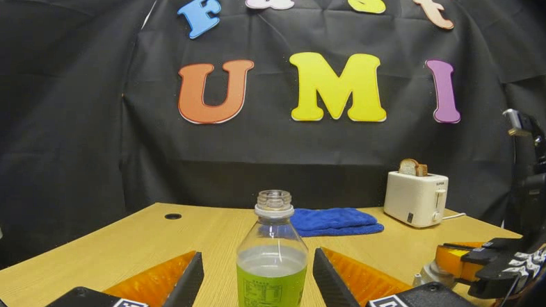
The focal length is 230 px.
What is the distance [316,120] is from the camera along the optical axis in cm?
72.5

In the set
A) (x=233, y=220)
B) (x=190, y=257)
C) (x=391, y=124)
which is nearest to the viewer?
(x=190, y=257)

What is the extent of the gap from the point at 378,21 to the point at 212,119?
881mm

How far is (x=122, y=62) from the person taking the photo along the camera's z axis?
2.543ft

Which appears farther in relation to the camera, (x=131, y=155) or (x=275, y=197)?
(x=131, y=155)

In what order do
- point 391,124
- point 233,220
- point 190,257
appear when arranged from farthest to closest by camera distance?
point 391,124 > point 233,220 > point 190,257

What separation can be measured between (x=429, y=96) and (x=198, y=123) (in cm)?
89.3

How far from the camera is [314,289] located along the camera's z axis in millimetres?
264

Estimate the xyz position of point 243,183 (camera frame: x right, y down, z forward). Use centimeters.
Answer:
(-9.8, 11.3, 71.9)

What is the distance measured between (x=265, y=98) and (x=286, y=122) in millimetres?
121

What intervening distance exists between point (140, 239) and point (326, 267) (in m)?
0.458

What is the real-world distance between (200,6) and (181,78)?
1.652 feet

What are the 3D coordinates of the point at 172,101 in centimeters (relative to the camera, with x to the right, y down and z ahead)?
(-38.1, -23.5, 77.2)

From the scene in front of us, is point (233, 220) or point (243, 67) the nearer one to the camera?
point (233, 220)

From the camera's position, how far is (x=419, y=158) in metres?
0.696

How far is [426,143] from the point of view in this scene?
0.696 metres

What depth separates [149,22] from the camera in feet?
2.838

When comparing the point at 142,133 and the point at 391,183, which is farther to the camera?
the point at 142,133

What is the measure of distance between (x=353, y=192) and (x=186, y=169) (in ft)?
1.925

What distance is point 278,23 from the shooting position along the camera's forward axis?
767 mm

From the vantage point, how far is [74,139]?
57.7 cm

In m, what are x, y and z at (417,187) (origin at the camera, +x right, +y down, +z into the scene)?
(0.387, 0.095, 0.495)

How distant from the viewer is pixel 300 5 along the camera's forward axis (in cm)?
76.3
